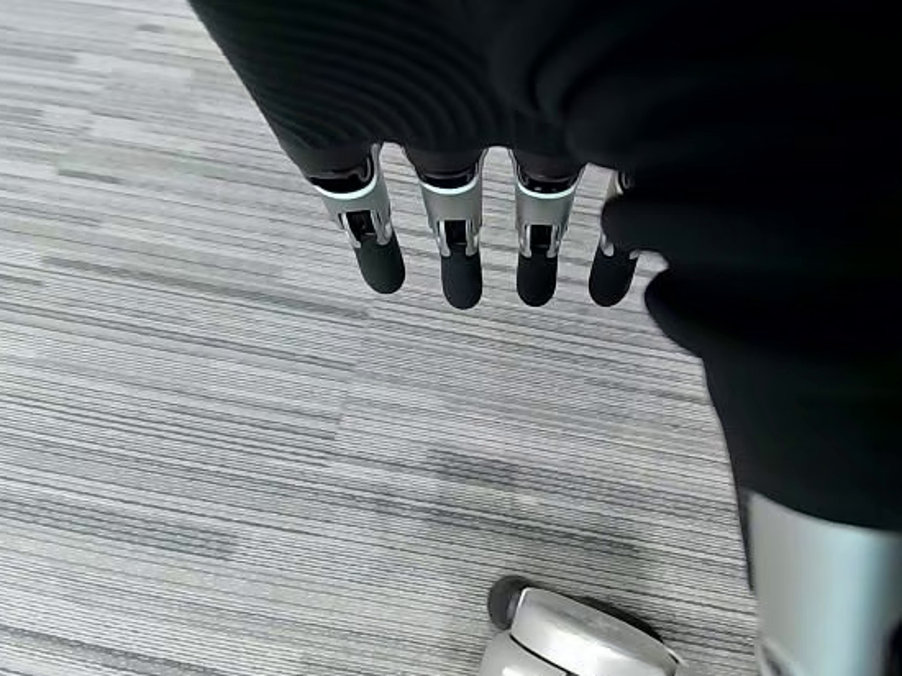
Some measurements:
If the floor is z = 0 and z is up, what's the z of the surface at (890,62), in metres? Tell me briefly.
Measured up from the floor, the surface at (890,62) is at 0.546 m.

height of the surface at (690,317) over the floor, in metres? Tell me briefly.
The surface at (690,317) is 0.519 m above the floor.

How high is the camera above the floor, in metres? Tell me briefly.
The camera is 0.579 m above the floor.

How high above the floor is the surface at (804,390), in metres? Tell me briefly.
Measured up from the floor, the surface at (804,390) is at 0.521 m.

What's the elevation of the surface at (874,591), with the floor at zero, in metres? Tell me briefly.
The surface at (874,591) is 0.505 m above the floor.

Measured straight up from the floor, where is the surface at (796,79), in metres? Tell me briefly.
Measured up from the floor, the surface at (796,79) is at 0.543 m.

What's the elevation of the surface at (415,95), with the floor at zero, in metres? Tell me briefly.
Relative to the floor, the height of the surface at (415,95) is 0.522 m.

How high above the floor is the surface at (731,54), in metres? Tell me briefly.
Measured up from the floor, the surface at (731,54) is at 0.543 m.

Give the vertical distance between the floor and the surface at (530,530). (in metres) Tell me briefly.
The surface at (530,530) is 0.000 m above the floor.

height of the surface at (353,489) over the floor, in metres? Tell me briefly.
The surface at (353,489) is 0.000 m above the floor.

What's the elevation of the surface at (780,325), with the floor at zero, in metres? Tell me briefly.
Relative to the floor, the height of the surface at (780,325) is 0.525 m.

